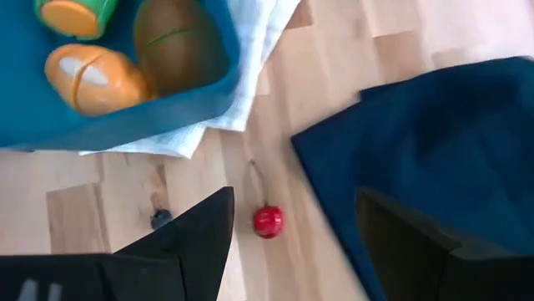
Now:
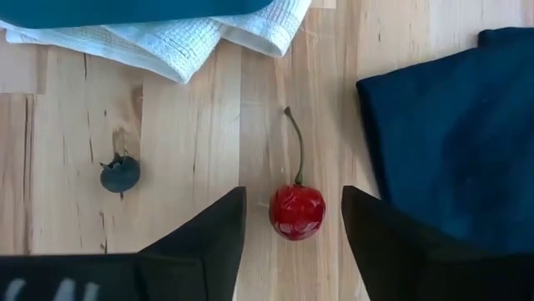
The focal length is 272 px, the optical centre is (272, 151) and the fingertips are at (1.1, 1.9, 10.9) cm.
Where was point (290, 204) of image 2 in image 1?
[264, 218]
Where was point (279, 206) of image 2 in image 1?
[257, 220]
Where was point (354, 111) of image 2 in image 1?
[293, 155]
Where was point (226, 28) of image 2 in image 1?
[206, 125]
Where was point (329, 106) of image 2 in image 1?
[277, 155]
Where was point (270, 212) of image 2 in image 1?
[252, 225]
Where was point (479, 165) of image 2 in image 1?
[371, 175]
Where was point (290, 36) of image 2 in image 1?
[244, 121]
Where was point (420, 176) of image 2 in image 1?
[339, 189]
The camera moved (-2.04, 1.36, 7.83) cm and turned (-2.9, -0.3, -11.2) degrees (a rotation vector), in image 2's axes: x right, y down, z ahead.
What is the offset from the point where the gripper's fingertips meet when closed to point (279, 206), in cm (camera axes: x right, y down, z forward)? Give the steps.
Same point in image 1: (257, 220)
Lens distortion: small
With the camera's turn undone = (257, 220) rotated by (2.9, 0.3, 11.2) degrees = (247, 202)
Shift in x = 247 − 279 = -32 px
Pixels from centre = 247 − 272 = -25 px
Depth = (focal length × move right − pixels from centre × move ahead) ÷ shift = (272 × (-2.04) − (-25) × 7.83) ÷ (-32) = (-554.88 − (-195.75)) ÷ (-32) = -359.13 ÷ (-32) = 11.2 cm
Right of the camera = (x − centre x) × depth ÷ focal length = (279 − 272) × 11.2 ÷ 272 = 0.3 cm
Down from the camera = (y − centre y) × depth ÷ focal length = (206 − 151) × 11.2 ÷ 272 = 2.3 cm
Offset = (right, down, depth) − fingertips = (0.3, 2.3, 11.2) − (1.1, 1.9, 10.9) = (-0.8, 0.4, 0.3) cm
Between the fingers? yes
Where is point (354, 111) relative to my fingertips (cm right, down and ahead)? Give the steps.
Same point in image 1: (293, 155)
Lens distortion: small
With the camera's turn undone = (293, 155) rotated by (2.9, 0.3, 11.2) degrees = (295, 145)
Shift in x = 295 − 354 = -59 px
Pixels from centre = 295 − 272 = 23 px
Depth = (focal length × move right − pixels from centre × move ahead) ÷ shift = (272 × (-2.04) − 23 × 7.83) ÷ (-59) = (-554.88 − 180.09) ÷ (-59) = -734.97 ÷ (-59) = 12.5 cm
Right of the camera = (x − centre x) × depth ÷ focal length = (354 − 272) × 12.5 ÷ 272 = 3.8 cm
Down from the camera = (y − centre y) × depth ÷ focal length = (111 − 151) × 12.5 ÷ 272 = -1.8 cm
Offset = (right, down, depth) − fingertips = (3.8, -1.8, 12.5) − (1.1, 1.9, 10.9) = (2.7, -3.7, 1.6) cm
Between the fingers? no
